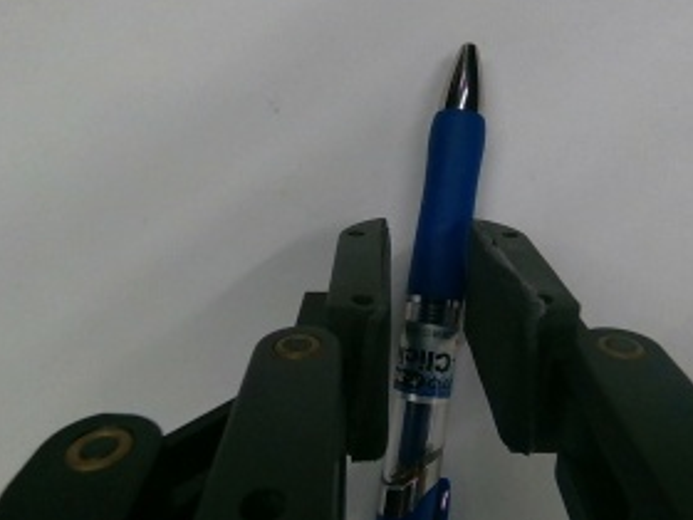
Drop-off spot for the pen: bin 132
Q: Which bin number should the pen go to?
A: Bin 132
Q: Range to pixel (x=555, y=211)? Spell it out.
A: eleven centimetres
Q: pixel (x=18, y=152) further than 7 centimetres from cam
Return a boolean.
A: true
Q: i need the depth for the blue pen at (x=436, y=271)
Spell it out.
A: ten centimetres
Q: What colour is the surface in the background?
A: The surface is a plain whitish grey.
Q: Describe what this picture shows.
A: A blue and clear pen with a metallic tip lies on a pale surface between the two dark jaws of a gripper.
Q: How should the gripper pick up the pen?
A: Close the jaws gently on both sides of the barrel, with just enough force to stop it slipping.
